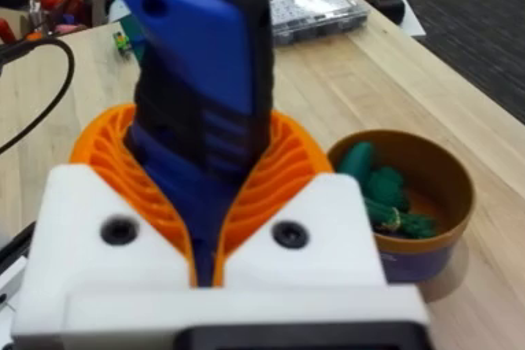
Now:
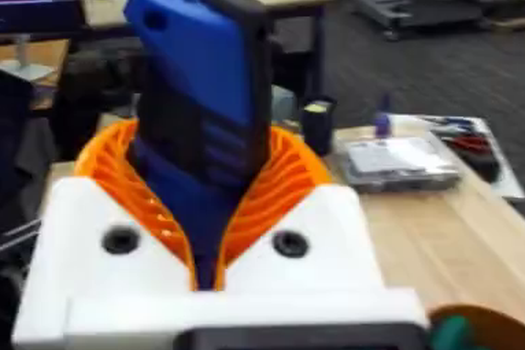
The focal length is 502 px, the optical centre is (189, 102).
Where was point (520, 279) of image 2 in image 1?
[420, 102]
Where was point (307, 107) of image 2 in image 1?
out of view
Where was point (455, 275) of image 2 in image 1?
[362, 108]
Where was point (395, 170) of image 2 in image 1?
[302, 19]
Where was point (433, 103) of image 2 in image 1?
out of view
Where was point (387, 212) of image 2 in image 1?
[296, 60]
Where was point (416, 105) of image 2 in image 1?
out of view
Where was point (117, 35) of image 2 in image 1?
out of view
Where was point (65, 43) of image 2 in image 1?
out of view
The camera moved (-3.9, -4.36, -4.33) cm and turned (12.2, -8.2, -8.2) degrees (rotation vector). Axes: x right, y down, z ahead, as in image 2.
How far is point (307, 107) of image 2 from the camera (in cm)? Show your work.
In image 1: out of view, so can't triangulate
Depth ≈ 95.7 cm
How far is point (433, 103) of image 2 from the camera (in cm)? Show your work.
In image 1: out of view, so can't triangulate
Depth ≈ 272.7 cm
